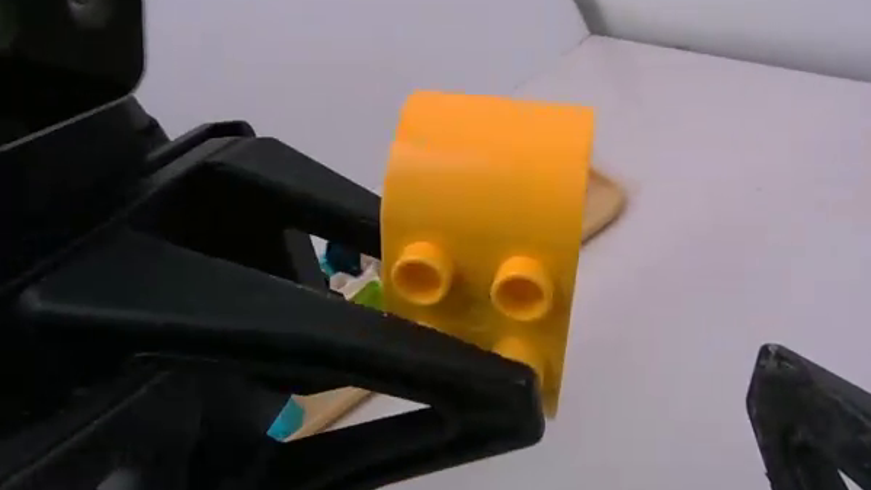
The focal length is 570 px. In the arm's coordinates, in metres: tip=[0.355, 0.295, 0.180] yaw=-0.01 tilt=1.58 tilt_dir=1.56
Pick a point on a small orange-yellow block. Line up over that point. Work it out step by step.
Small orange-yellow block: pixel (483, 201)
Going straight down, the gripper lands at: (471, 380)
Offset right in the image ≈ 0.017 m
Offset up in the image ≈ 0.006 m
Image right, in the arm's axes = (cos(yaw), sin(yaw)) = (cos(-0.01), sin(-0.01)) = (1.000, -0.010)
Image up, in the arm's axes = (-sin(yaw), cos(yaw)) = (0.010, 1.000)
Move = offset right × image right + offset up × image up = 0.017 × (1.000, -0.010) + 0.006 × (0.010, 1.000) = (0.017, 0.006) m
Target = tip + move = (0.355, 0.295) + (0.017, 0.006) = (0.372, 0.301) m
Distance to move = √(0.017² + 0.006²) = 0.018 m
Lined up before the move (within 0.02 m)? 0.018 < 0.02, so yes
